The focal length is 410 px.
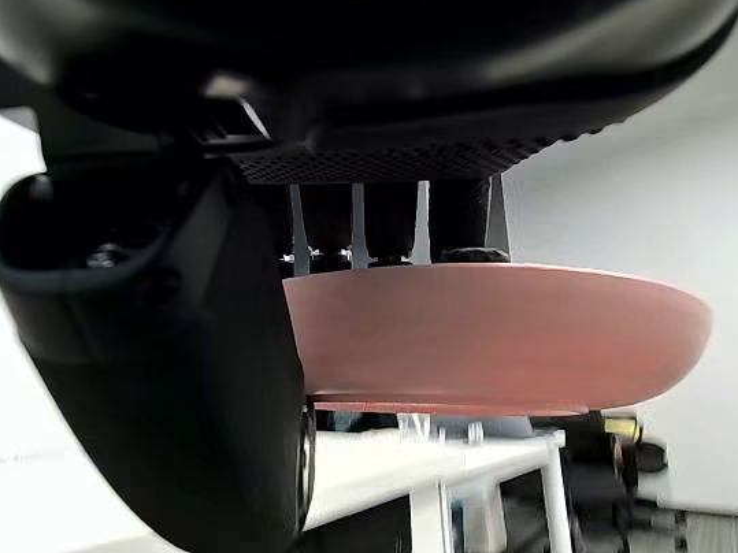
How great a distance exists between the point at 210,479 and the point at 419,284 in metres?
0.05

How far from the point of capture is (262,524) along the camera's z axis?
2.70 inches

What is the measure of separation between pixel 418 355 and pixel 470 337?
0.01 m

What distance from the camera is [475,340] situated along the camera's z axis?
0.09 meters

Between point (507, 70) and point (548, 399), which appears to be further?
point (548, 399)

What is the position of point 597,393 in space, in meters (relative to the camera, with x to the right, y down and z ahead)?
(0.050, 0.026, 0.092)

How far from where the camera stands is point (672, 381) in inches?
3.90

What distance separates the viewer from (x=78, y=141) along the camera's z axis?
0.05m

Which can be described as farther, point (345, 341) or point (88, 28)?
point (345, 341)

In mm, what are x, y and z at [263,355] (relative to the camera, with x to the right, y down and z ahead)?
(-17, 12, 64)

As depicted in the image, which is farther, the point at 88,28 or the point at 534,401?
the point at 534,401

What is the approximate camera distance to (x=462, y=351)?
8.7cm

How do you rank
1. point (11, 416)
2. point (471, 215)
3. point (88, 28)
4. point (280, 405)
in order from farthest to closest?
point (11, 416)
point (471, 215)
point (280, 405)
point (88, 28)

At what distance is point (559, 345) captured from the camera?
87mm

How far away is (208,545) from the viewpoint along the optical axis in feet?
0.22

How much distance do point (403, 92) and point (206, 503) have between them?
0.07 meters

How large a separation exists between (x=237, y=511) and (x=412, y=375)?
4.2cm

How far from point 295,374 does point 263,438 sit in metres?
0.02

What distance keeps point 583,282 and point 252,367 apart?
6.5 cm

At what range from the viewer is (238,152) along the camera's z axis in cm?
6.4

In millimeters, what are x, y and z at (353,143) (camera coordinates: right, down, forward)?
(-2, -21, 65)

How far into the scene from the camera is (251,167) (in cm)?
7.7

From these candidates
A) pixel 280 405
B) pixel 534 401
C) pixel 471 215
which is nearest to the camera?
pixel 280 405
